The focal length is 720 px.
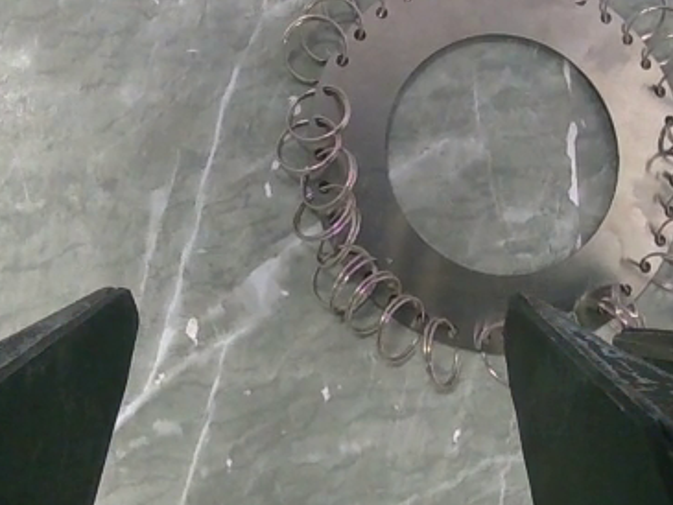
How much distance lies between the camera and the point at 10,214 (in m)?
0.23

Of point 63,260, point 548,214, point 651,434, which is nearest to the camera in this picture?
point 651,434

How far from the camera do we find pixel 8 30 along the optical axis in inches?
9.34

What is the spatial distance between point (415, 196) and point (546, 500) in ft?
0.45

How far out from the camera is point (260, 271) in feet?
0.80

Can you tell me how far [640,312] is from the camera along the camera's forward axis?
0.848 ft

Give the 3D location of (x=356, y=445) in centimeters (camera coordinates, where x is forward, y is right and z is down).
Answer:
(24.3, 0.7, 6.4)

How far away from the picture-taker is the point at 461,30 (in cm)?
25.7

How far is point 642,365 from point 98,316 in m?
0.10

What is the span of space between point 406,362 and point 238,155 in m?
0.09

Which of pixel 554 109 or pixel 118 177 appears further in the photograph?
pixel 554 109

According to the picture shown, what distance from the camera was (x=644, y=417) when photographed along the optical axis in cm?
9.3

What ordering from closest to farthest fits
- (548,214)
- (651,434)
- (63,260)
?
(651,434) < (63,260) < (548,214)

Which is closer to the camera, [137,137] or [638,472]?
[638,472]

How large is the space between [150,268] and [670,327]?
0.604ft

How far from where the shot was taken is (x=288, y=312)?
243 millimetres

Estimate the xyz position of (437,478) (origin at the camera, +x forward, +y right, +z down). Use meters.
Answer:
(0.245, 0.034, 0.076)

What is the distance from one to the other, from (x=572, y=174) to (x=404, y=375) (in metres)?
0.09

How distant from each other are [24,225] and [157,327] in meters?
0.05

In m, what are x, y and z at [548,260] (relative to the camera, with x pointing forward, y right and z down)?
(0.255, 0.075, 0.003)

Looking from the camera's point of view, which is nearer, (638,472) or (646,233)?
(638,472)

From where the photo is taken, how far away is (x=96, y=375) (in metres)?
0.14

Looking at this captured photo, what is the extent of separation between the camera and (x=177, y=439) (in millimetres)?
236
